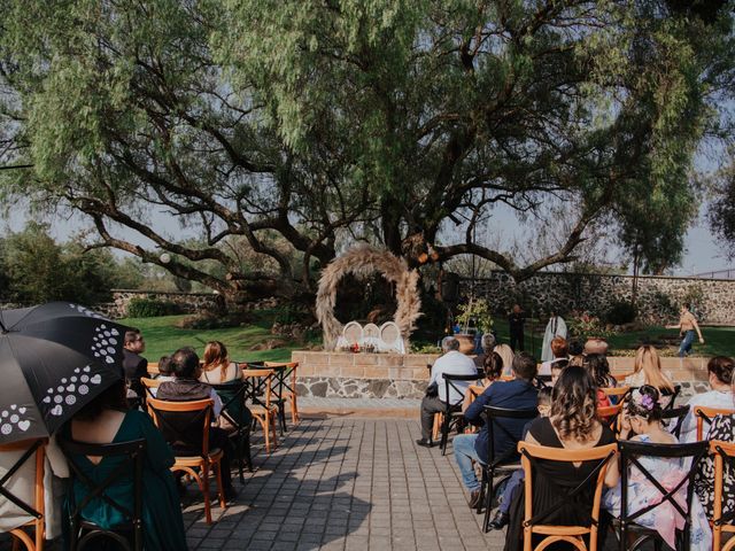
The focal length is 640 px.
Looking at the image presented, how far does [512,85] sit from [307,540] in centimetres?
1117

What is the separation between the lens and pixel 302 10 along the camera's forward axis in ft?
36.5

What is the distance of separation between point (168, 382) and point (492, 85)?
11556 millimetres

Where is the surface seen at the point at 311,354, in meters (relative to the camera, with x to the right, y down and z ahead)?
(-0.95, 1.34, 10.91)

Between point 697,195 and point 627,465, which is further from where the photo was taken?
point 697,195

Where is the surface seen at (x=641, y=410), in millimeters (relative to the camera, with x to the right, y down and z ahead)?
(1625, 800, 3799)

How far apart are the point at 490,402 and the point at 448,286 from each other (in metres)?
14.0

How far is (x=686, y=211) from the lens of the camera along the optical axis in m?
15.9

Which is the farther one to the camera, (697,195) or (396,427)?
(697,195)

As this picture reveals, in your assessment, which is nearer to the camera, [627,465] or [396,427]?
[627,465]

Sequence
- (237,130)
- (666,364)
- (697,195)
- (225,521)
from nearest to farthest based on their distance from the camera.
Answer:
(225,521), (666,364), (237,130), (697,195)

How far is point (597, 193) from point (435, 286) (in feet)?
23.9

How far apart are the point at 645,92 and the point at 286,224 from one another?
9920 mm

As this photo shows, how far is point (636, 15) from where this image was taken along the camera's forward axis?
12492mm

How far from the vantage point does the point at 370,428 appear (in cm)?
818

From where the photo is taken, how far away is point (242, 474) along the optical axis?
18.2 ft

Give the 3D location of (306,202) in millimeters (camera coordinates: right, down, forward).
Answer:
(-1719, -2041, 17922)

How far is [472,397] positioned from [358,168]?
8.02 metres

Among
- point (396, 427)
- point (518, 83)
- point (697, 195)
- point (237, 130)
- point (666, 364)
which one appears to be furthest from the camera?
point (697, 195)

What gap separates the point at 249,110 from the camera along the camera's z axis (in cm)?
1470

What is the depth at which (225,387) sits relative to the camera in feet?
18.5

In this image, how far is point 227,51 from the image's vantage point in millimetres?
11930

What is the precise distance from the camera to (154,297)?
27094 mm
